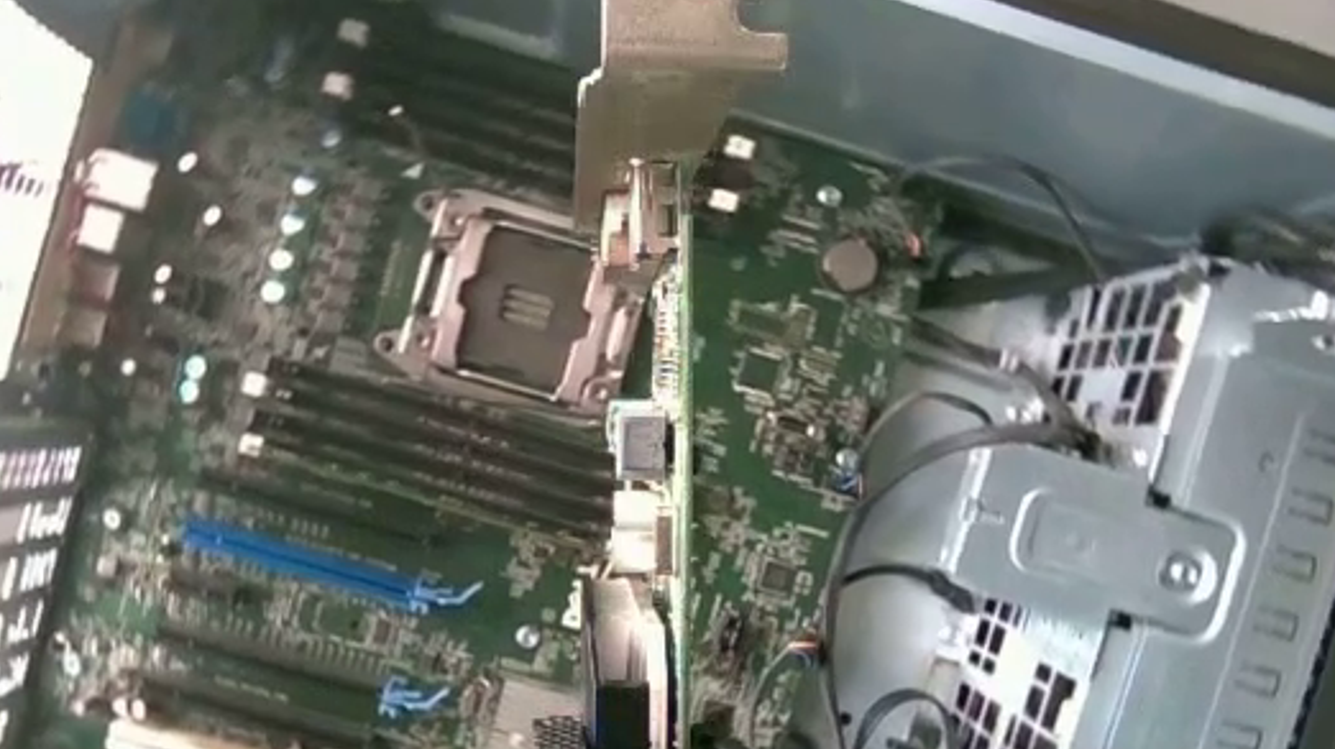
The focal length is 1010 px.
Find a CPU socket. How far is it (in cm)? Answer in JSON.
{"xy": [520, 318], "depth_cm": 38.2}
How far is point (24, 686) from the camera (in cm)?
38.1
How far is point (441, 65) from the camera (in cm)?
38.0
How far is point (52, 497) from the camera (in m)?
0.360
